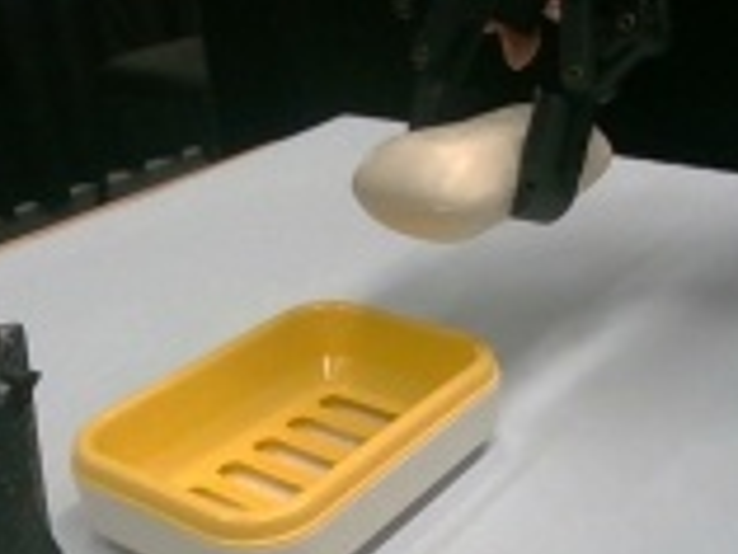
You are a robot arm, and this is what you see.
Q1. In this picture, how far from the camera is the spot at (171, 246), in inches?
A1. 22.8 inches

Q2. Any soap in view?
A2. yes

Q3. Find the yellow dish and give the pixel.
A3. (289, 443)

